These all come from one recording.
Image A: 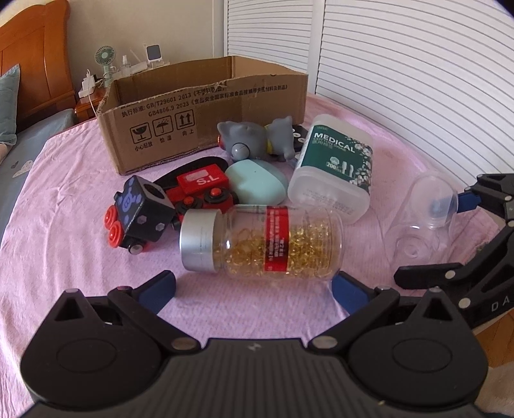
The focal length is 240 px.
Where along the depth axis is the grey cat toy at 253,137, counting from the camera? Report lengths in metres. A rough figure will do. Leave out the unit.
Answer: 0.21
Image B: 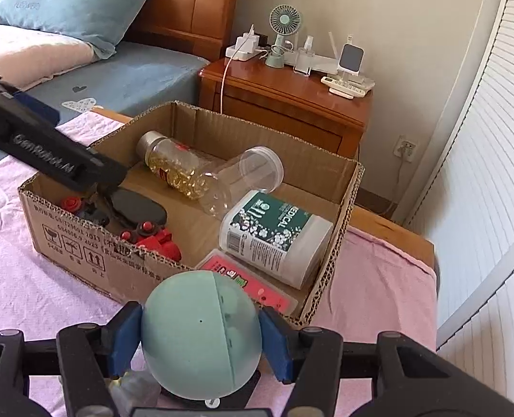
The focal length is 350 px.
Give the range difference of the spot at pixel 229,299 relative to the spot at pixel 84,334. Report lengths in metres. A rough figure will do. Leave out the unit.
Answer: 0.04
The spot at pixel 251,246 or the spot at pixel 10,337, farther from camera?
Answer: spot at pixel 251,246
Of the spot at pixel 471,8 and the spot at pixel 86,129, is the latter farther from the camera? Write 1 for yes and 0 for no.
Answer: 0
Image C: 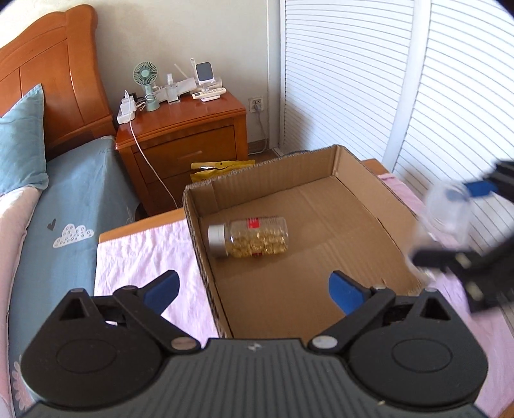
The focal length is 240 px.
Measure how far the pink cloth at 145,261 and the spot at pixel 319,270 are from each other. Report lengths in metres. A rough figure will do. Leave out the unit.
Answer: 0.24
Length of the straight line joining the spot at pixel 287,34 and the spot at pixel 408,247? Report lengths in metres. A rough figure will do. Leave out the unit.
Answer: 1.09
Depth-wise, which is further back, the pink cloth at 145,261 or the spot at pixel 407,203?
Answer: spot at pixel 407,203
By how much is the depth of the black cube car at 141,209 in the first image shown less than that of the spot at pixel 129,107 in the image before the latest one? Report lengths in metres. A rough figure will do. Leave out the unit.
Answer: 0.62
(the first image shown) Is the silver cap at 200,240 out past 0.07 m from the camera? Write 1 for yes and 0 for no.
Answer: 1
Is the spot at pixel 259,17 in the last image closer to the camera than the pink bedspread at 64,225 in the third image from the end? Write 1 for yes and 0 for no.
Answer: 0
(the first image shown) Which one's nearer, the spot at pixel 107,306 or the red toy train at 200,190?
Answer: spot at pixel 107,306
